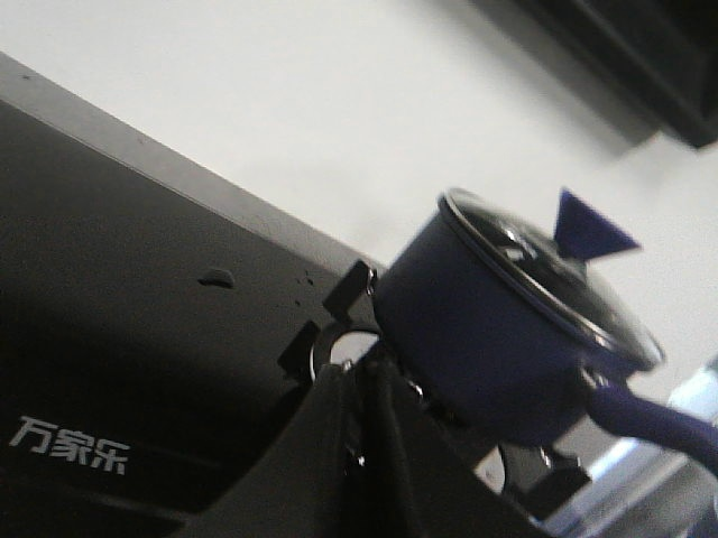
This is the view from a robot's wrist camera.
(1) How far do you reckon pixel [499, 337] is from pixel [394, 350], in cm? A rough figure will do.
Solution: About 7 centimetres
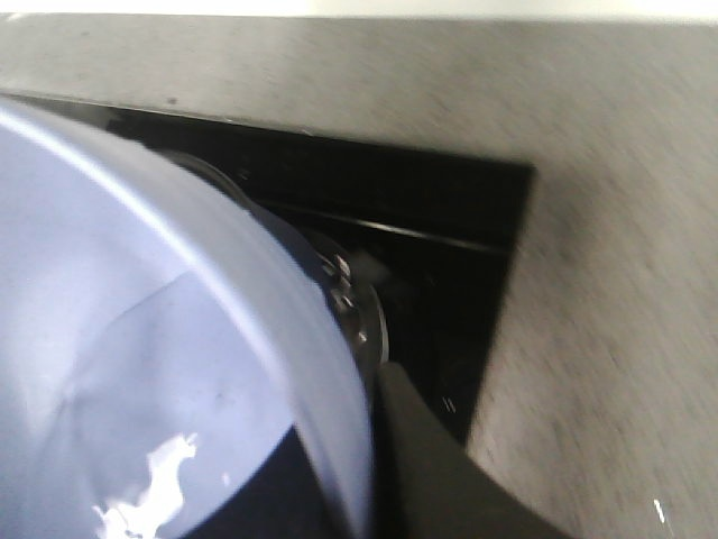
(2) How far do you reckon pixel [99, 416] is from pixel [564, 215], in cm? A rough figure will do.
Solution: About 29 centimetres
